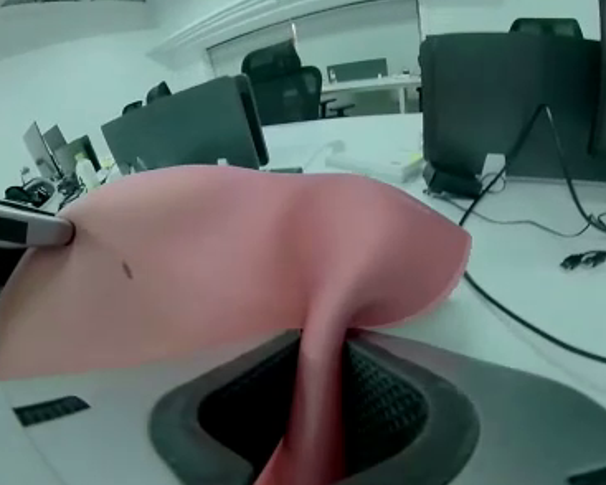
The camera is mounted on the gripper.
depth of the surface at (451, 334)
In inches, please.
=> 8.2
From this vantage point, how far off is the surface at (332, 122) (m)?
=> 0.950
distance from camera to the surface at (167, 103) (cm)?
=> 57.3
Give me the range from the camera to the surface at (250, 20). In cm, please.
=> 266.5
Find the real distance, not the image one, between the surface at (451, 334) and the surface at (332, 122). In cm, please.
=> 94.7
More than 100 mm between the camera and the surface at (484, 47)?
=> yes
